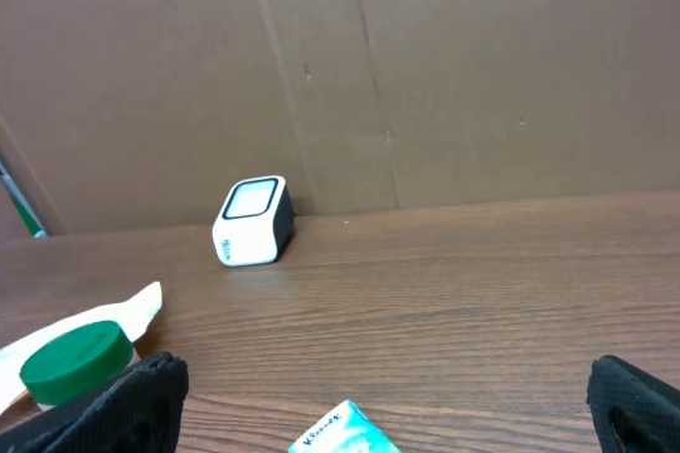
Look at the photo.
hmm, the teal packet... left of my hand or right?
Confirmed: left.
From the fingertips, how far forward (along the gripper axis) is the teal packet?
That'd be 0.112 meters.
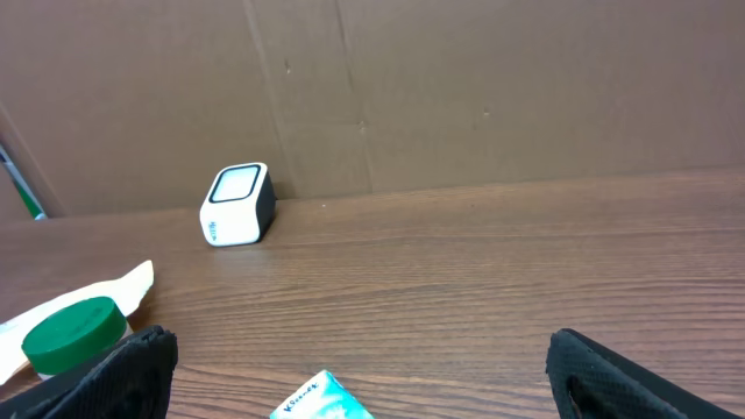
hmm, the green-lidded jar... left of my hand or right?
Confirmed: left.
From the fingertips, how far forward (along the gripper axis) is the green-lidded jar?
That'd be 0.156 meters.
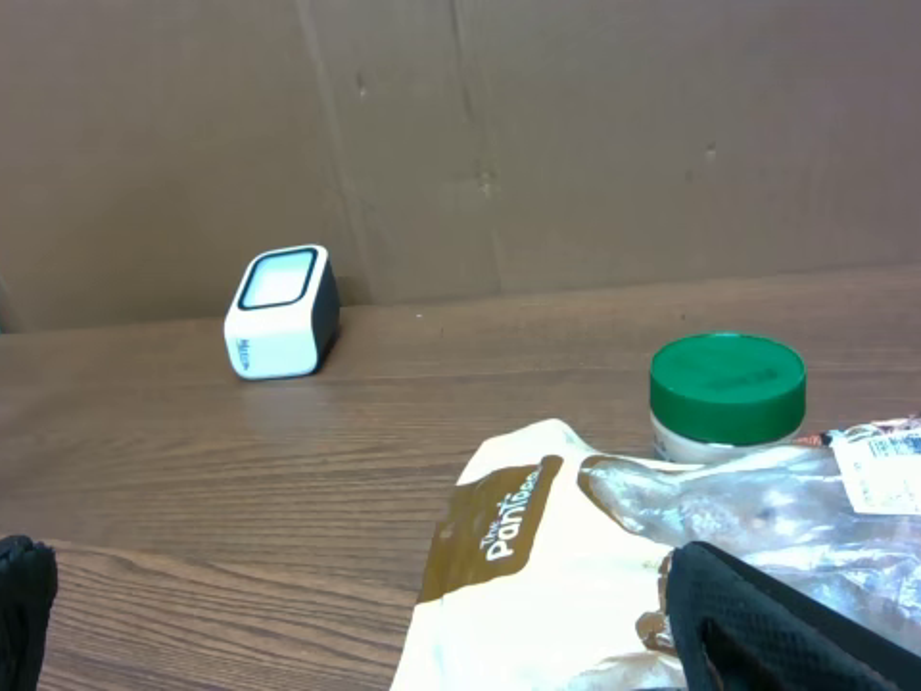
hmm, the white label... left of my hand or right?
Confirmed: right.
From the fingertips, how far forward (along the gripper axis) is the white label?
That'd be 0.103 meters.
